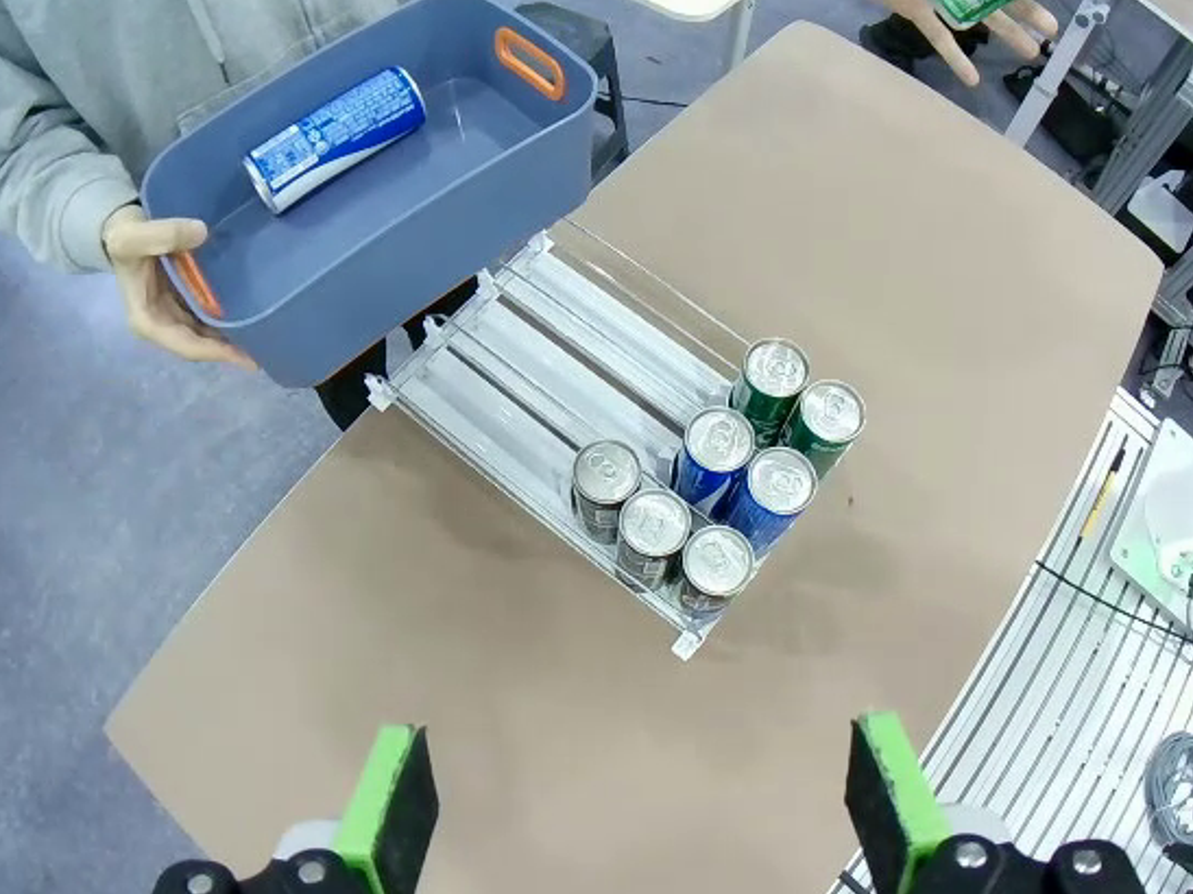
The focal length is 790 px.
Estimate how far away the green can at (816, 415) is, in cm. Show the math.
Physical size ≈ 4.9 cm
Opposite edges: (798, 401), (849, 442)
Apparent size = √((849 - 798)² + (442 - 401)²) = 65 px
Distance = focal length × physical size / apparent size = 790 × 4.9 / 65 = 59.6 cm
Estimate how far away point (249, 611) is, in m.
0.644
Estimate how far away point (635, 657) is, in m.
0.655
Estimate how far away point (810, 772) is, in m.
0.631
